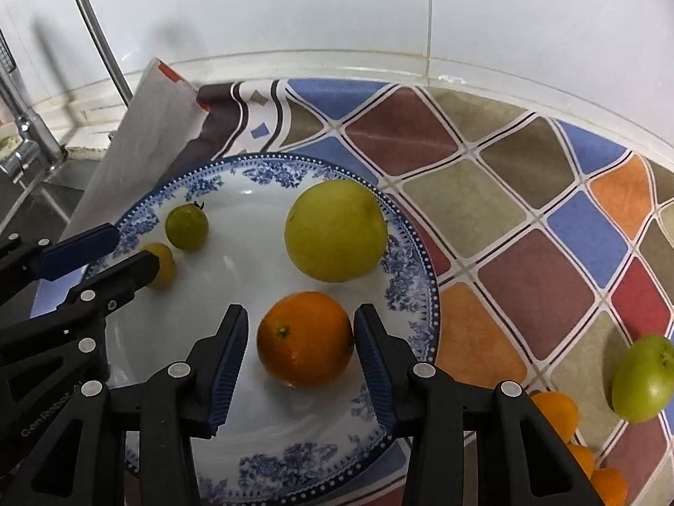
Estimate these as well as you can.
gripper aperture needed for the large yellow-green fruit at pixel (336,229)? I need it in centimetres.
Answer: 4.8 cm
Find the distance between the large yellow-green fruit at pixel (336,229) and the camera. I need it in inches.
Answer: 5.2 in
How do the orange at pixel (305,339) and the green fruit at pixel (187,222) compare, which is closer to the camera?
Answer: The orange
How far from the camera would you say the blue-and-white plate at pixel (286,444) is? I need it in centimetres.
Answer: 10.9 cm
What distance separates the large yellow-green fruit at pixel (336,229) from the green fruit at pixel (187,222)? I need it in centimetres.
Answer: 9.4 cm
